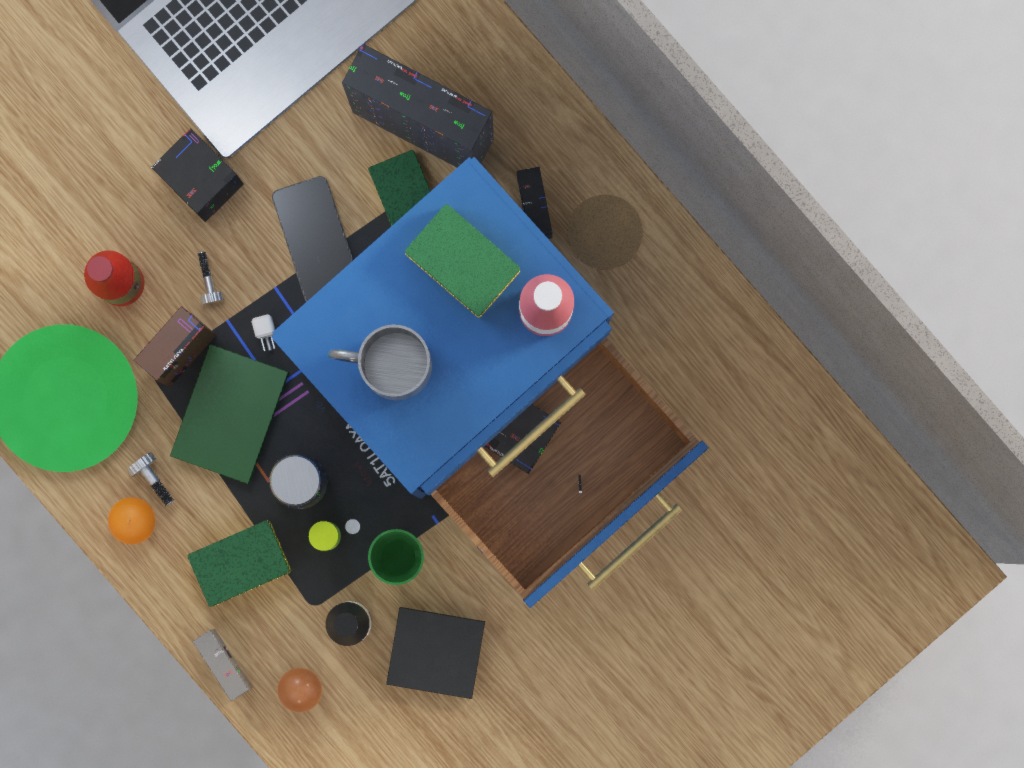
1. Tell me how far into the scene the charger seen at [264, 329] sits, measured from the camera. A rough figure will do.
~4.4 metres
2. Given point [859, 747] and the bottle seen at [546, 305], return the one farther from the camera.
point [859, 747]
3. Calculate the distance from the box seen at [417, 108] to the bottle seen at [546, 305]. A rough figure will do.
~0.5 metres
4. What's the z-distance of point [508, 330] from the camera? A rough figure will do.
~3.9 metres
